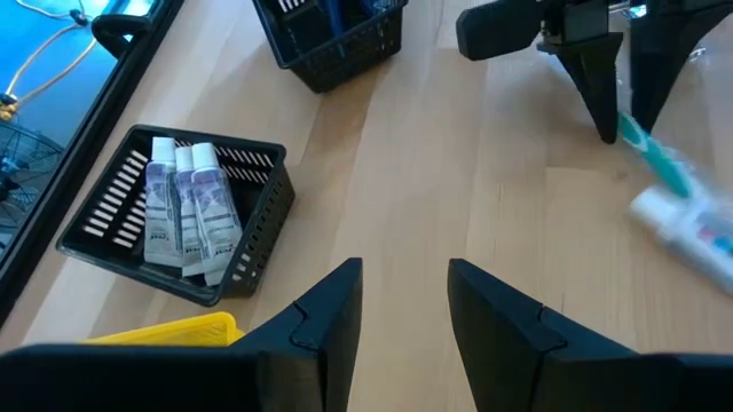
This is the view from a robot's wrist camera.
(1) Distance of pixel column 247, row 183 from the lens?
(1) 0.640 meters
(2) 0.307 meters
Solution: 2
(2) Distance from camera: which is greater, pixel column 651, row 253 or pixel column 592, row 152?
(1) pixel column 592, row 152
(2) pixel column 651, row 253
Solution: 1
(3) Between pixel column 356, row 324 and the black basket seen at column 247, row 247, which is nearer the lens?
(1) the black basket seen at column 247, row 247
(2) pixel column 356, row 324
Solution: 2
(4) depth of pixel column 222, row 286
(1) 0.320 meters
(2) 0.216 meters
Solution: 2
(5) Quick check: how far is pixel column 222, row 286 from the black basket seen at column 247, row 247?
(1) 0.089 meters
(2) 0.029 meters
(3) 0.051 meters
Solution: 2
(6) How far away from the viewer does pixel column 335, row 324 sit?
(1) 0.033 meters
(2) 0.017 meters
(3) 0.008 meters
(4) 0.066 meters
Solution: 4
